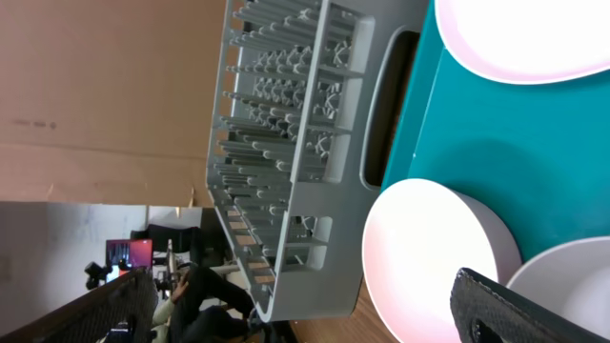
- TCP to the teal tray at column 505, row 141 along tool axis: 0.131 m.
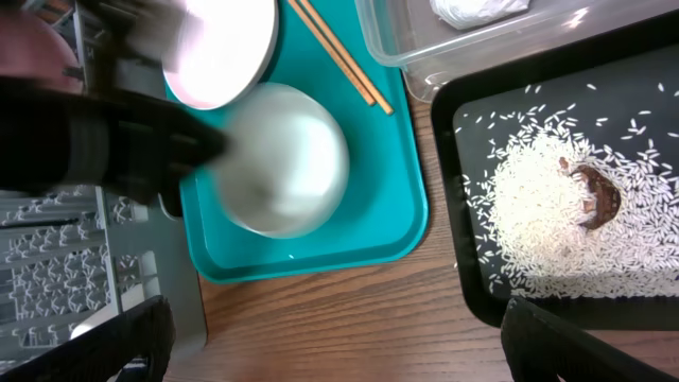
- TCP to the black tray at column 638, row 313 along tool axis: 0.107 m.
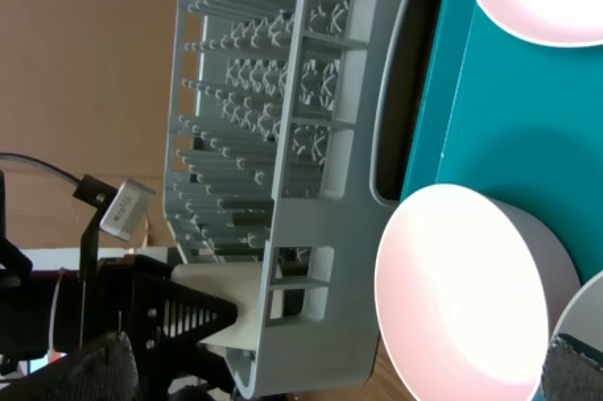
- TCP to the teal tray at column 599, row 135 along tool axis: 0.123 m.
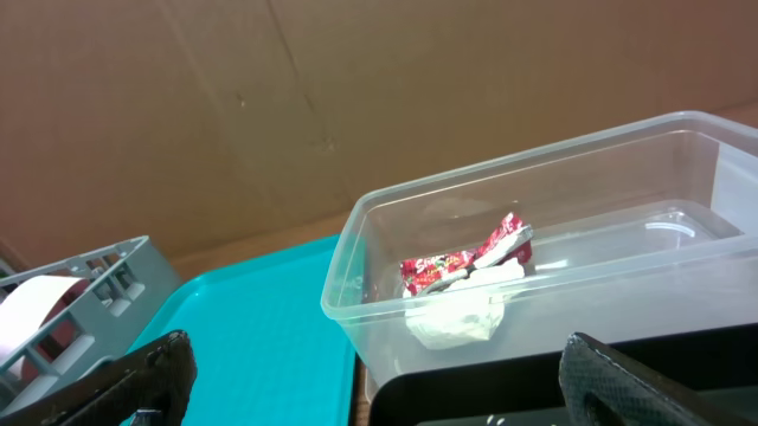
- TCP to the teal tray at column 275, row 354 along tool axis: 0.222 m.
